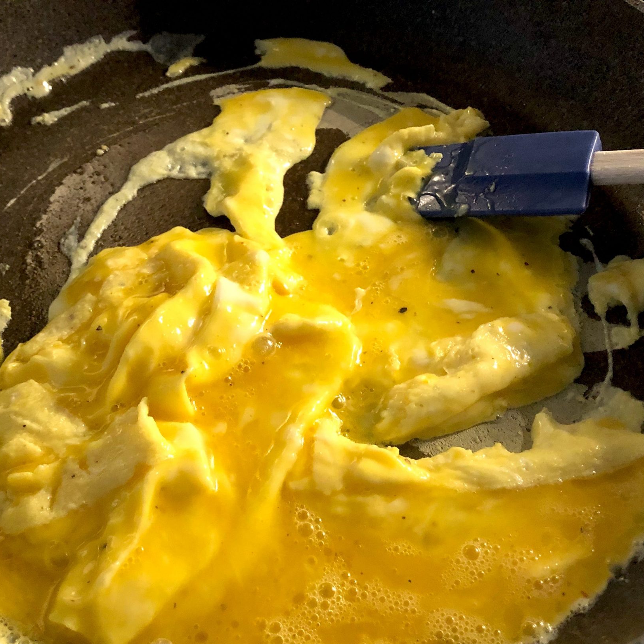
**Question:** I want to know how far the blue spatula head is from the camera.
**Answer:** 290mm

